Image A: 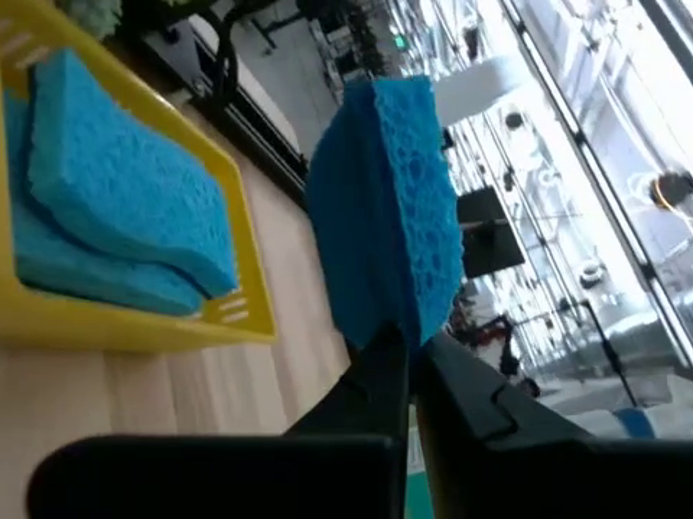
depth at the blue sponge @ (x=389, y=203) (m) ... 0.1
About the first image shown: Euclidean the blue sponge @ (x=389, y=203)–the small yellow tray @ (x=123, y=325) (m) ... 0.1
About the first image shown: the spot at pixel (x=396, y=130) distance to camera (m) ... 0.1
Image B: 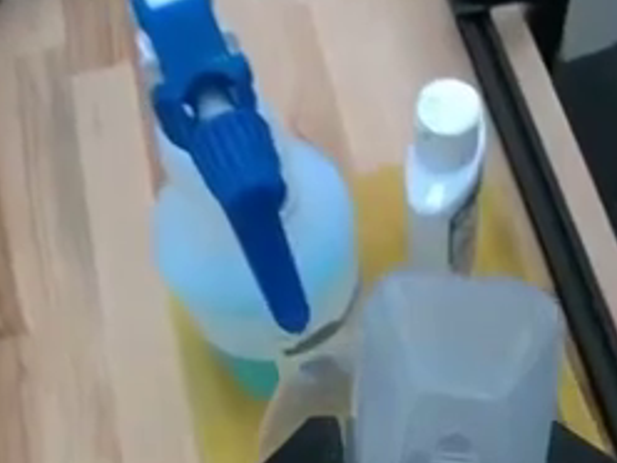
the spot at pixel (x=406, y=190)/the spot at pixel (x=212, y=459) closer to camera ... spot at pixel (x=406, y=190)
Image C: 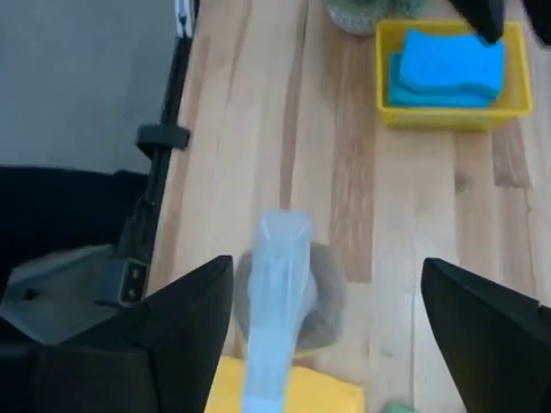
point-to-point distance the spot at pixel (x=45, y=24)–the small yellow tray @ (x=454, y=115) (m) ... 1.7
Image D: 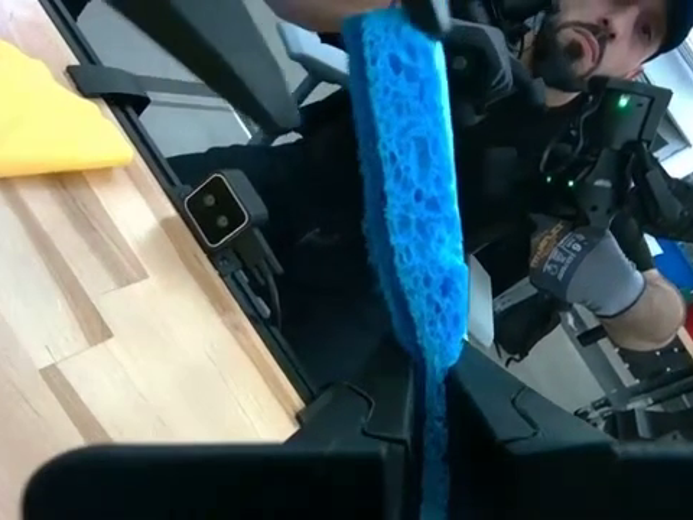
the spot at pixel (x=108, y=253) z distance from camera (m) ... 0.3
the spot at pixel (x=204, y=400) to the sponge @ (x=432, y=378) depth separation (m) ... 0.2
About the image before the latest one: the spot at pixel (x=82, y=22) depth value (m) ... 1.5
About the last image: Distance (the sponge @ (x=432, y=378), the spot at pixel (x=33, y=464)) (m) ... 0.2
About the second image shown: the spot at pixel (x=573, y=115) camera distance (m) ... 0.9
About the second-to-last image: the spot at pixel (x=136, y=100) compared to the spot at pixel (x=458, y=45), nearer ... spot at pixel (x=458, y=45)
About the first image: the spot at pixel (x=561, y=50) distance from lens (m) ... 4.0
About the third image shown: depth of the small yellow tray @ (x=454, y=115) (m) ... 0.4
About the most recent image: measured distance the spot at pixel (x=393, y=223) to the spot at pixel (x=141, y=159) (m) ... 0.4
